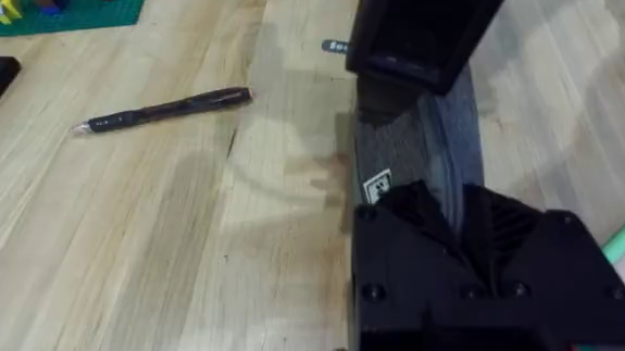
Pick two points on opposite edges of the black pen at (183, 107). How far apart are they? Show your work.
Physical size ~ 14.9 cm
Edge pixels: (71, 130), (252, 94)
Size in the image = sqrt((252 - 71)**2 + (130 - 94)**2) = 185 px
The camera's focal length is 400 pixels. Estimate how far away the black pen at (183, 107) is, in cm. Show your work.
Distance from the camera = focal length * physical size / size in the image = 400 * 14.9 / 185 = 32.2 cm
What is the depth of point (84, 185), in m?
0.291
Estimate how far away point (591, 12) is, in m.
0.394
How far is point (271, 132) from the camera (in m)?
0.315
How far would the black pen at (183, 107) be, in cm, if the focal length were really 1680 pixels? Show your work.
Distance from the camera = focal length * physical size / size in the image = 1680 * 14.9 / 185 = 135.3 cm
